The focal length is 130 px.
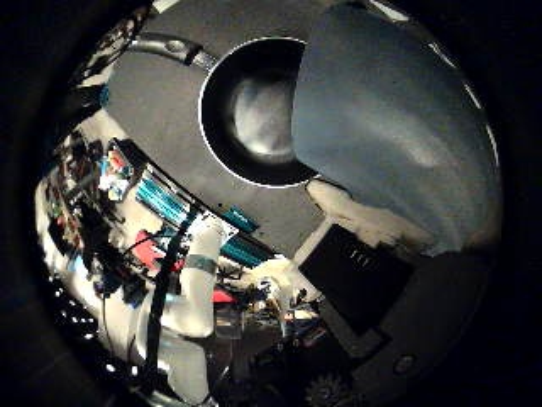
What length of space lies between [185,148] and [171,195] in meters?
0.238

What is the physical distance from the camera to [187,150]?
0.216 meters

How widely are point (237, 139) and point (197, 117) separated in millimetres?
89

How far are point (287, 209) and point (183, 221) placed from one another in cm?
38.7

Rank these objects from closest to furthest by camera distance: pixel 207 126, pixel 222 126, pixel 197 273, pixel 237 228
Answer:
pixel 207 126 → pixel 222 126 → pixel 197 273 → pixel 237 228

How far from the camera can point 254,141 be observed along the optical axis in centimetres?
21.8

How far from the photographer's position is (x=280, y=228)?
0.328 metres

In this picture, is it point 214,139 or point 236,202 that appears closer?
point 214,139

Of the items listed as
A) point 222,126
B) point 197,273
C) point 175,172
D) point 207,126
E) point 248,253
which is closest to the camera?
point 207,126

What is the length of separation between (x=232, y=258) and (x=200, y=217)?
11.53 inches

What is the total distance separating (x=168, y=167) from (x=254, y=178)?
206 millimetres

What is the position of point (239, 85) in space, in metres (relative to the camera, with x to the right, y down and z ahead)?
(-0.049, -0.189, 0.166)

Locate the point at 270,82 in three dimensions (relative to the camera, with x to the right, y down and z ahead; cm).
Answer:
(0.1, -19.7, 16.8)

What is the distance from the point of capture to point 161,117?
0.573ft

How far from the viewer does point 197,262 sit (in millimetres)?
317

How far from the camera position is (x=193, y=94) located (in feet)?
0.543

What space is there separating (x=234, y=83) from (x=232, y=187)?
19.2cm

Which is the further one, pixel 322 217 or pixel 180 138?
pixel 322 217

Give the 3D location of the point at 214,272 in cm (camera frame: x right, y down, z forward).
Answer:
(-16.1, 20.8, 33.5)

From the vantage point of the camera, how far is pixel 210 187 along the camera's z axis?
0.260 metres

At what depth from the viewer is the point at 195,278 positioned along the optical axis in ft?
0.912

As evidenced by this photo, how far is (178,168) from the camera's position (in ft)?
0.760

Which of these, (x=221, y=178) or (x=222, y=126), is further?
(x=221, y=178)
